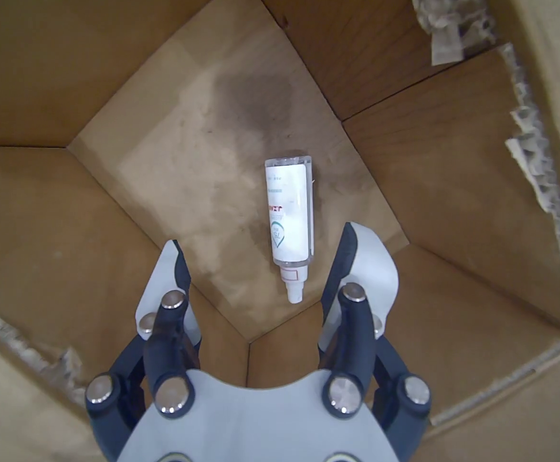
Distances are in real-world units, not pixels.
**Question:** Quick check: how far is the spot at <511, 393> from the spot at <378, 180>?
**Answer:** 17.3 cm

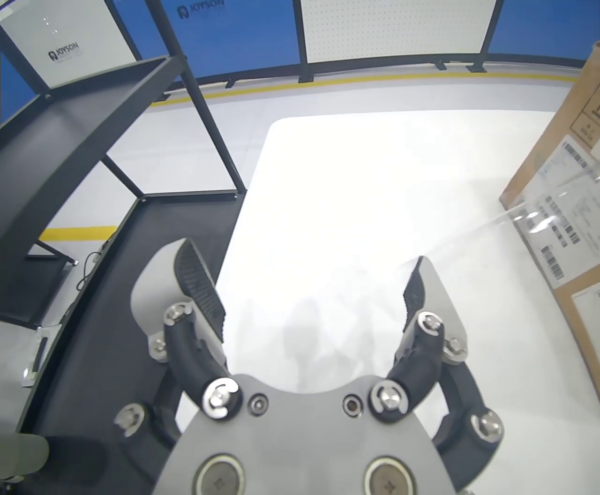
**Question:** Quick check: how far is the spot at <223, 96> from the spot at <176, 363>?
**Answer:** 251.8 cm

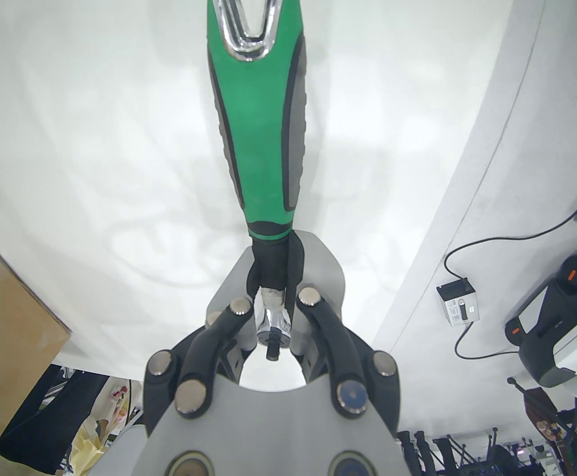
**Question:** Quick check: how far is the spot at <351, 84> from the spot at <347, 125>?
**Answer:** 1.5 cm

